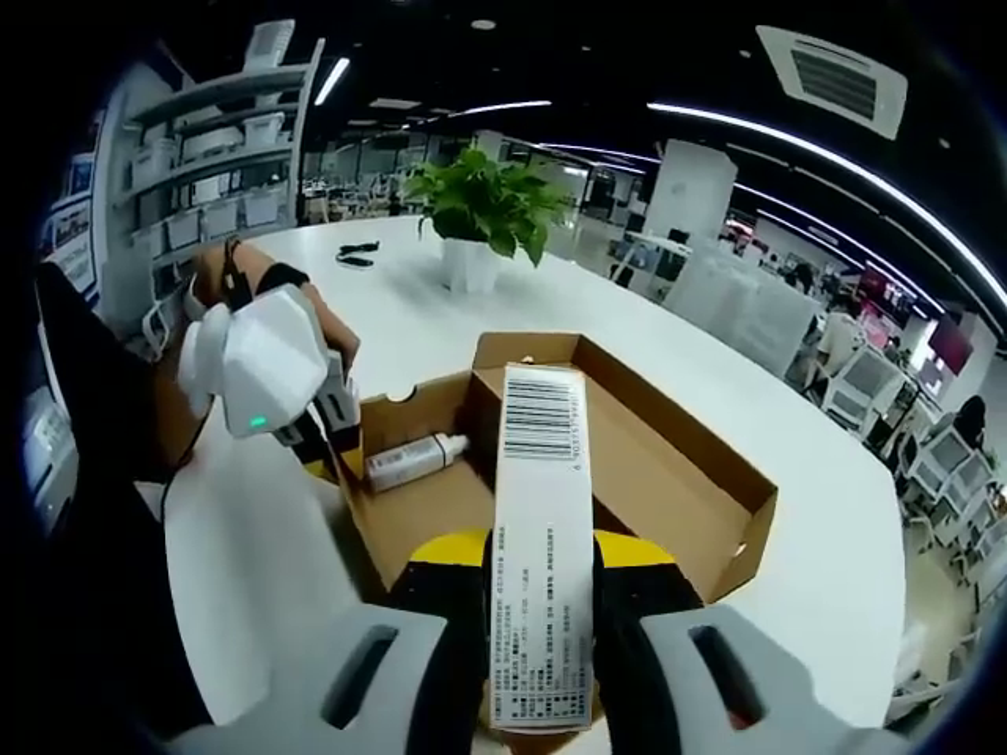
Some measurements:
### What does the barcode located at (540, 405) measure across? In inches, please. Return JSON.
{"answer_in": 0.8}

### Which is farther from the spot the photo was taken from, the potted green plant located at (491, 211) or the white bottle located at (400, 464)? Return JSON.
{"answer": "potted green plant"}

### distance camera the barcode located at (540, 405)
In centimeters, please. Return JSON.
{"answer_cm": 10.3}

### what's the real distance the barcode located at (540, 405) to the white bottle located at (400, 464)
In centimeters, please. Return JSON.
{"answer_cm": 23.5}

